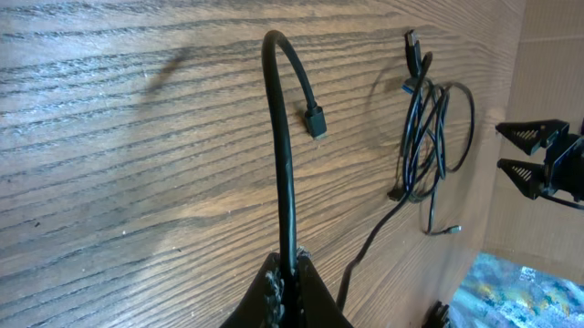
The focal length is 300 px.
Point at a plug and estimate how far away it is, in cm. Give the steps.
Pixel: (315, 114)
Endpoints: (312, 108), (318, 139)
Size in the image = √((318 − 312)² + (139 − 108)²) = 32 px
Real size ≈ 2.3 cm
Depth = focal length × real size ÷ size in the image = 300 × 2.3 ÷ 32 = 21.6 cm
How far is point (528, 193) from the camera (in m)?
0.508
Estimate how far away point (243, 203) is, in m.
0.175
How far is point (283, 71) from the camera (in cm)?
17.9
